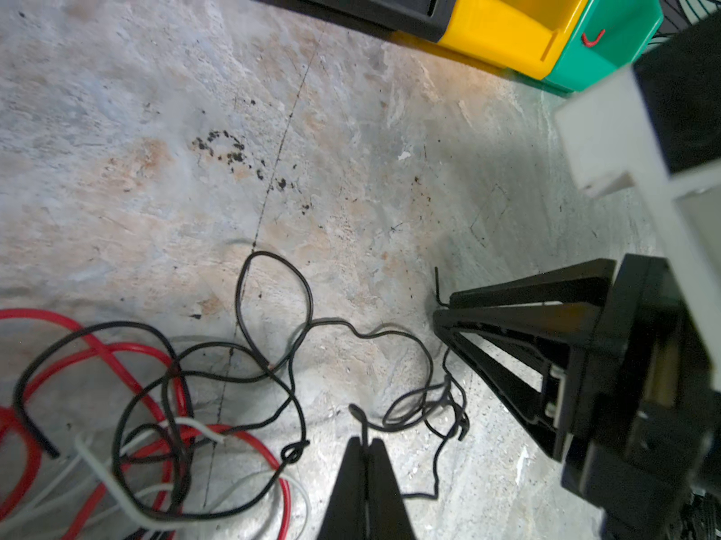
<question>Estimate how far from the lens the surface at <562, 215> is.</question>
<answer>11.2 inches</answer>
<question>Of the surface at <131, 430> and the surface at <352, 27>, which one is farther from the camera?</question>
<answer>The surface at <352, 27></answer>
<question>Give me the range from the camera to the surface at <426, 89>.</question>
<answer>8.7 inches</answer>
<question>Distance of the surface at <361, 132> from the lens?</question>
<answer>7.2 inches</answer>
